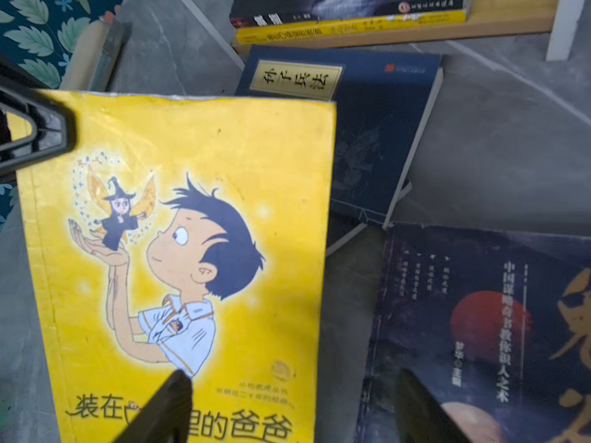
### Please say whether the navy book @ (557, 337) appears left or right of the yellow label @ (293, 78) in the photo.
Right.

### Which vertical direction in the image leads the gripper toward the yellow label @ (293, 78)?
Up.

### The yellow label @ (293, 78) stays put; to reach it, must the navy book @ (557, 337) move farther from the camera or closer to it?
Farther.

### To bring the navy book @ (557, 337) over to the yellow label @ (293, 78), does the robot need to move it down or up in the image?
Up.

